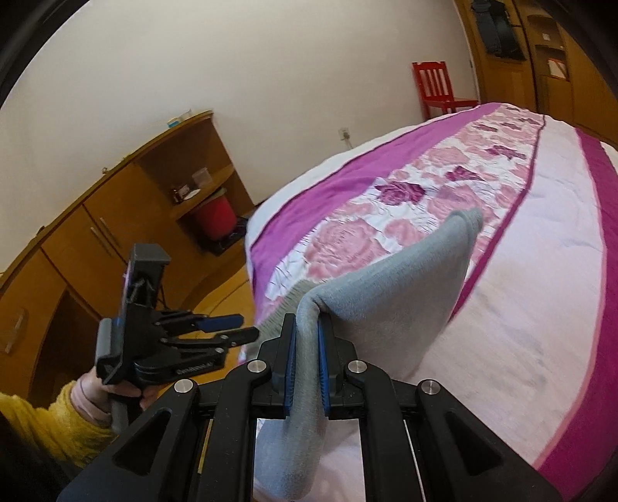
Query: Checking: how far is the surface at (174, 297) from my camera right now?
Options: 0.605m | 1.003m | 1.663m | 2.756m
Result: 1.003m
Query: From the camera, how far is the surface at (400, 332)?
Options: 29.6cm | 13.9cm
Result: 13.9cm
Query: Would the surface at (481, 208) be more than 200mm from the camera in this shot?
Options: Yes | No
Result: Yes
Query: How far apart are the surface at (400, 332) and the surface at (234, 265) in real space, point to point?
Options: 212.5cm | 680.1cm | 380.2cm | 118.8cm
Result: 118.8cm
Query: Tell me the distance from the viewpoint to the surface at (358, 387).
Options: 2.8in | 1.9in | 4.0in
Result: 2.8in
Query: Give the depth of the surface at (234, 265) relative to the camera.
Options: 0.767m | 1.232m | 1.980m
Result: 1.232m
